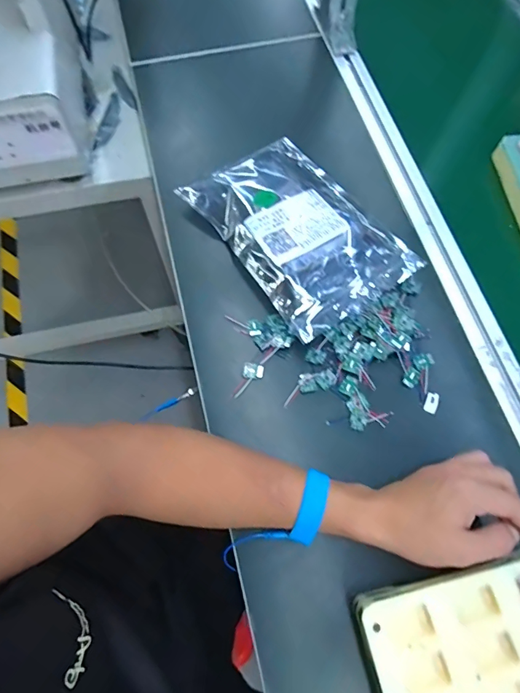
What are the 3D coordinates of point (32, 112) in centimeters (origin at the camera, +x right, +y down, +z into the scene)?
(-27.8, -28.6, 52.0)

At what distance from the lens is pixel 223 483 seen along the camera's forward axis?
0.354 m

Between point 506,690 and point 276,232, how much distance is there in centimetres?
44.3

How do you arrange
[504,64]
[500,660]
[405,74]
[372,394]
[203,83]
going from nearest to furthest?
[500,660]
[372,394]
[203,83]
[504,64]
[405,74]

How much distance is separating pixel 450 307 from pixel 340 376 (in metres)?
0.156

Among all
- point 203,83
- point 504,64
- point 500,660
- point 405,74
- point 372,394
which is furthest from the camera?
point 405,74

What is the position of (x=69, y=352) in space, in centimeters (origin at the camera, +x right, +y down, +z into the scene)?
(-52.4, 1.8, 116.7)

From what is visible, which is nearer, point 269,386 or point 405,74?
point 269,386

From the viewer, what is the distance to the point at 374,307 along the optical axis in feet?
1.523

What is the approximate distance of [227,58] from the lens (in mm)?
651

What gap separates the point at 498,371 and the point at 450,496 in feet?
0.579

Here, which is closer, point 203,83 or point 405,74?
point 203,83

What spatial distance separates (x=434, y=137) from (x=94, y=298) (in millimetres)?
1227

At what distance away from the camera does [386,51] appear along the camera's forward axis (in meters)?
0.979

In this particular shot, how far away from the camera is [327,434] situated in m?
0.433

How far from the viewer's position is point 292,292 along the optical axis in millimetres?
443

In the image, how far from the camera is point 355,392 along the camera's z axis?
443mm

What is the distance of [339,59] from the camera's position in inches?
25.35

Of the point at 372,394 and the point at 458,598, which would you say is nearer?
the point at 458,598

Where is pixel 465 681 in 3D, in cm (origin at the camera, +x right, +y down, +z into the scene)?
(15.3, 24.8, 31.5)

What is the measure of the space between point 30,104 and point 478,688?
72.8 cm

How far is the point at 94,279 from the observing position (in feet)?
5.045

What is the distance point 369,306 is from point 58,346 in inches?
37.88
